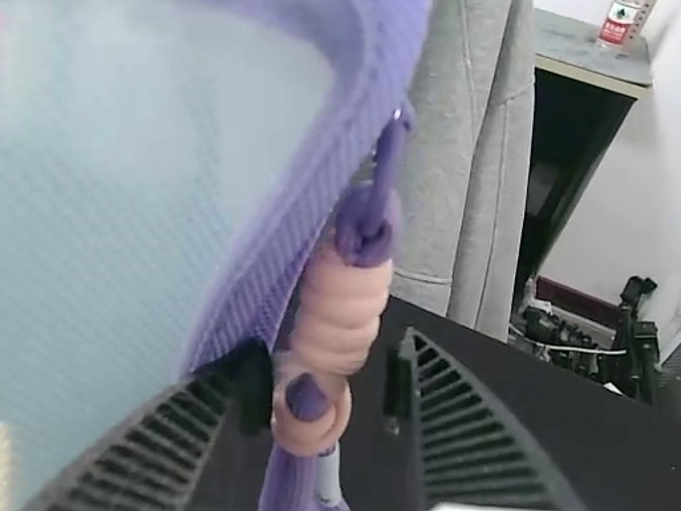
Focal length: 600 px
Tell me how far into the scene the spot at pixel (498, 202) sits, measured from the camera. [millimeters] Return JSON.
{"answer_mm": 681}
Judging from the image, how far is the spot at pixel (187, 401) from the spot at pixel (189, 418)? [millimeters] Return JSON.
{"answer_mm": 5}
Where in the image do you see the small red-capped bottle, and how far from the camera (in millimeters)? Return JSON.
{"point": [625, 4], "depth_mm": 1599}
